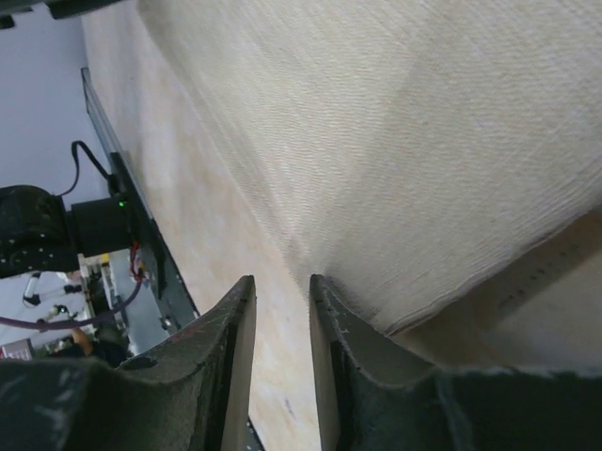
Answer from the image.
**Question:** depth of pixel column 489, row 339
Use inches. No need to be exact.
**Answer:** approx. 4 inches

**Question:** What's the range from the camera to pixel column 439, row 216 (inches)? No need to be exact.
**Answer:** approx. 4 inches

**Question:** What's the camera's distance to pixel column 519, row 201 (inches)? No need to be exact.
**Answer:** approx. 3 inches

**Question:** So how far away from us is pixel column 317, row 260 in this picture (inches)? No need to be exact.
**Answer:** approx. 6 inches

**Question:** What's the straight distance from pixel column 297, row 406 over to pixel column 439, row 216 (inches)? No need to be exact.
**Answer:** approx. 6 inches

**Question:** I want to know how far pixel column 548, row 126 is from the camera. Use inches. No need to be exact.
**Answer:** approx. 3 inches

